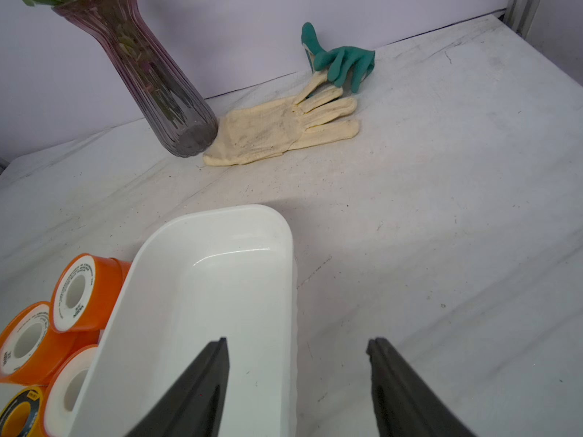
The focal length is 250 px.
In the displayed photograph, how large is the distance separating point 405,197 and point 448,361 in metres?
0.153

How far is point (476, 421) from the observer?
0.172 meters

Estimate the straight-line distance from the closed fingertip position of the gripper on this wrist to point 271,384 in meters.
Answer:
0.146

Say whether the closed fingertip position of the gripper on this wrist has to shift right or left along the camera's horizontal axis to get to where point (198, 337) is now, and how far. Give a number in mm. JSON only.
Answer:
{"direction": "left", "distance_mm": 97}

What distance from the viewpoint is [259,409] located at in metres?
0.207

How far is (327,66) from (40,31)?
50.6cm

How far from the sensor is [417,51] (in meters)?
0.415

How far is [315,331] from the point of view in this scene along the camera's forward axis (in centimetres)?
22.9

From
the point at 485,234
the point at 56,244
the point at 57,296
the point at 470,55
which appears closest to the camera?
the point at 485,234

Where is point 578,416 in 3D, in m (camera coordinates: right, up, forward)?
(0.189, -0.121, 0.160)

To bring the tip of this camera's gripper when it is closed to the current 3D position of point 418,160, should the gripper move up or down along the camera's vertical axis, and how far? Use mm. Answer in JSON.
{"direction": "up", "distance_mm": 116}

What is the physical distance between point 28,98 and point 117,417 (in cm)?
64.8

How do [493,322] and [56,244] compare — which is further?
[56,244]

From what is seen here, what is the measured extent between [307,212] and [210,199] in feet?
0.503

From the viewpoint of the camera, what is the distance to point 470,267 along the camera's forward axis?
0.732ft

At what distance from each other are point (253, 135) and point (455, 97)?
0.996 feet

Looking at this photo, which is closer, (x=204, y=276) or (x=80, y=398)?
(x=80, y=398)

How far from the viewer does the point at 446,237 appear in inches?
9.56

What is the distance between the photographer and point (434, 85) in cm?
36.1

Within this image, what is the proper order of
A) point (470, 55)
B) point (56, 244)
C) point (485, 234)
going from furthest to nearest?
point (56, 244)
point (470, 55)
point (485, 234)

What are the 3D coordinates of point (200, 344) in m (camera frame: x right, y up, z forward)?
(-0.090, -0.118, 0.249)

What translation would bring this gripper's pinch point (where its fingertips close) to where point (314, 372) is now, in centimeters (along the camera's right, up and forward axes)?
(1.8, -7.4, 11.7)

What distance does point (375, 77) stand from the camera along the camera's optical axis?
1.348 ft

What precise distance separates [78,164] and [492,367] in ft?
2.390

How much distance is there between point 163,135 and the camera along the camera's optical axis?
403 mm

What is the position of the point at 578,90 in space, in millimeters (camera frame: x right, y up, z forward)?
(350, 146, 291)

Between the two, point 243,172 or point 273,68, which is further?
point 273,68
